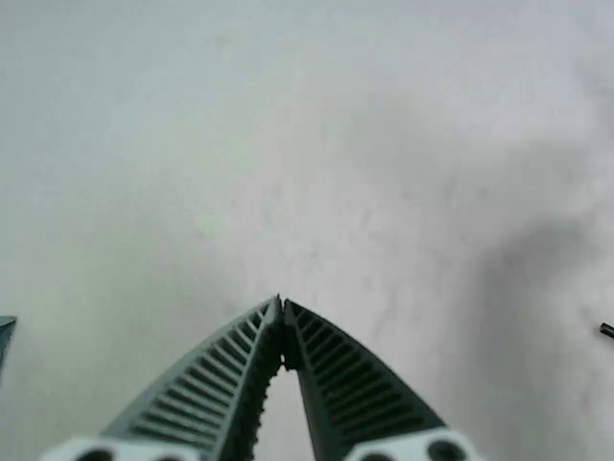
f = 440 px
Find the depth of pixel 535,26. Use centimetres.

~25 cm

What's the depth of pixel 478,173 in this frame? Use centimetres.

~22 cm

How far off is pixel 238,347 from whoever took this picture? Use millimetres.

~107 mm

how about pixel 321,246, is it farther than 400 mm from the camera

nope

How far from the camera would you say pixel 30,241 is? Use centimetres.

~23 cm

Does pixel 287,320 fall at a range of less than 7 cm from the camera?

nope

